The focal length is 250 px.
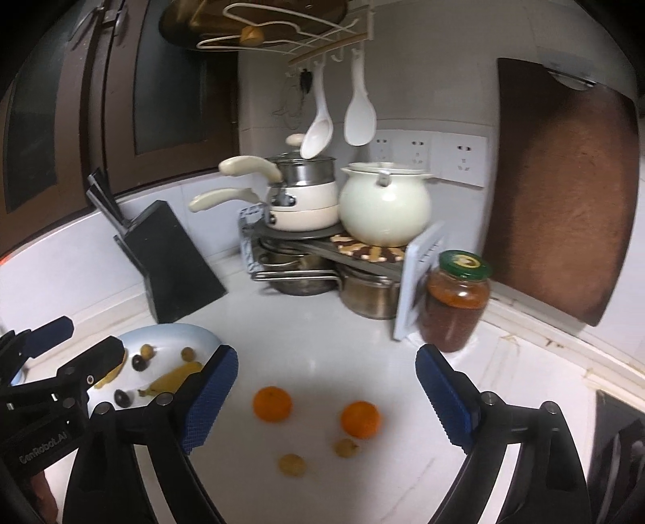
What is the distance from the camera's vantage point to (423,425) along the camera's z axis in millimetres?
250

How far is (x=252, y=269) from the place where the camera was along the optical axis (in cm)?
58.9

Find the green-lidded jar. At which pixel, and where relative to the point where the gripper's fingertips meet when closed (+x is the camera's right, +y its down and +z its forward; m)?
[456, 300], offset (0.174, -0.004, 0.174)

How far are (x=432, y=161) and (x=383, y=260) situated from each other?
22.1 cm

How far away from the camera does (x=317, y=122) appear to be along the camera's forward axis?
0.407 meters

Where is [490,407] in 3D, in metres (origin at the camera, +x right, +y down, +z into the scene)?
(0.055, 0.044, 0.061)

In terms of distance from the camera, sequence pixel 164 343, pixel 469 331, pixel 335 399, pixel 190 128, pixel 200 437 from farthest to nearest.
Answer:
pixel 190 128
pixel 164 343
pixel 469 331
pixel 335 399
pixel 200 437

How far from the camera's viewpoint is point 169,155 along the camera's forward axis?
1.470 feet

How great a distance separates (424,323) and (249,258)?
408 mm

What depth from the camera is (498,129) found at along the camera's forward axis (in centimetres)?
27.4

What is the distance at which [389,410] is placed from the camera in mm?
276

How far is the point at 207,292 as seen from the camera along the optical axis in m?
0.475

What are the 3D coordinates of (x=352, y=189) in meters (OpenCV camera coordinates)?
(0.041, -0.139, 0.376)

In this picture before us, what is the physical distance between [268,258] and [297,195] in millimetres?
140

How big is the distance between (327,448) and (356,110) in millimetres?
496

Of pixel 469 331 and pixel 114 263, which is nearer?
pixel 469 331

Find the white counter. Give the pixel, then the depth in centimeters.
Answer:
(363, 343), 39.0 centimeters

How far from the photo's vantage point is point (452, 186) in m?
0.391

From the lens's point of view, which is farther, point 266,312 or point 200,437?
point 266,312
